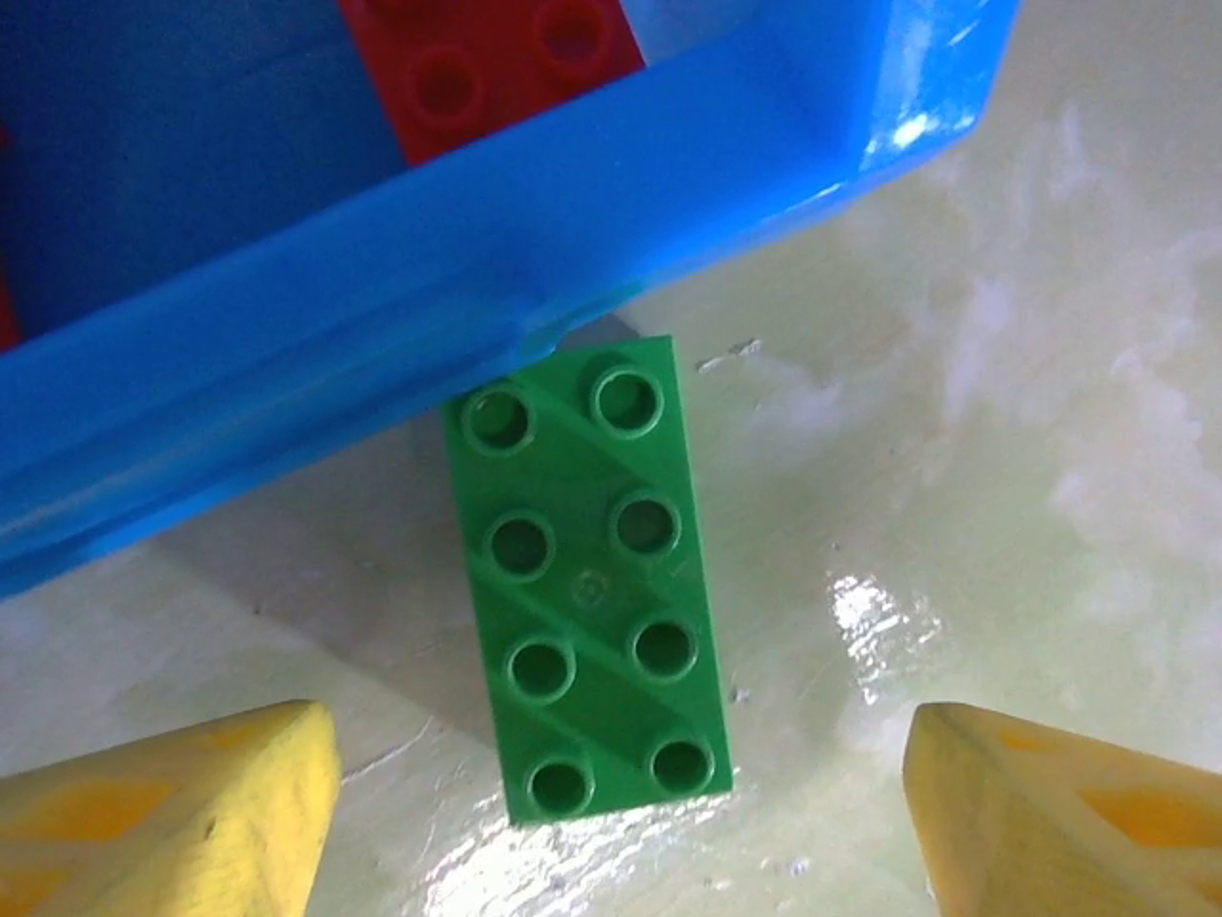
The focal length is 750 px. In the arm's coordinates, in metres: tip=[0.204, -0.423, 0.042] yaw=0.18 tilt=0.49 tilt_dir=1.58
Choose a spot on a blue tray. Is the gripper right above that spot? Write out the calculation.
Blue tray: at (478, 287)
Going straight down, the gripper lands at: (617, 684)
Gap right in the image: about -0.014 m
Gap up in the image: about 0.045 m
Image right, in the arm's axes = (cos(yaw), sin(yaw)) = (cos(0.18), sin(0.18)) = (0.984, 0.179)
Image up, in the arm's axes = (-sin(yaw), cos(yaw)) = (-0.179, 0.984)
Move = gap right * image right + gap up * image up = -0.014 * (0.984, 0.179) + 0.045 * (-0.179, 0.984) = (-0.022, 0.042) m
Target = tip + move = (0.204, -0.423) + (-0.022, 0.042) = (0.182, -0.381) m
Length of the move = sqrt((-0.022)^2 + 0.042^2) = 0.047 m
Lined up (within 0.02 m)? 0.047 >= 0.02, so no
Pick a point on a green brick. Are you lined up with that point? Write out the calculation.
Green brick: at (589, 583)
Going straight down, the gripper lands at: (617, 684)
Gap right in the image: about -0.004 m
Gap up in the image: about 0.014 m
Image right, in the arm's axes = (cos(yaw), sin(yaw)) = (cos(0.18), sin(0.18)) = (0.984, 0.179)
Image up, in the arm's axes = (-sin(yaw), cos(yaw)) = (-0.179, 0.984)
Move = gap right * image right + gap up * image up = -0.004 * (0.984, 0.179) + 0.014 * (-0.179, 0.984) = (-0.006, 0.013) m
Target = tip + move = (0.204, -0.423) + (-0.006, 0.013) = (0.198, -0.410) m
Length of the move = sqrt((-0.006)^2 + 0.013^2) = 0.014 m
Lined up (within 0.02 m)? 0.014 < 0.02, so yes
